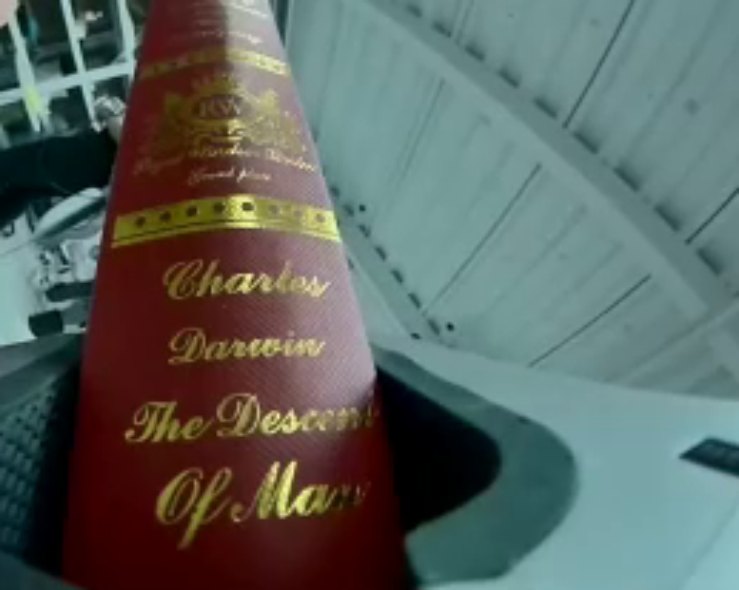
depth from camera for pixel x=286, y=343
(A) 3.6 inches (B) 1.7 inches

(A)

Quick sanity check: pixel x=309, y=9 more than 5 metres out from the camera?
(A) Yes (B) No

(B)

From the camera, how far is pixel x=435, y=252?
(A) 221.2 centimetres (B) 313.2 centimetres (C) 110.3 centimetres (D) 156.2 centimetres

(B)

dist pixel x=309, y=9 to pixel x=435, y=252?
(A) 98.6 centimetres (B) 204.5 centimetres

(B)

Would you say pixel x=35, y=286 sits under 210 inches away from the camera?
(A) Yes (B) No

(A)

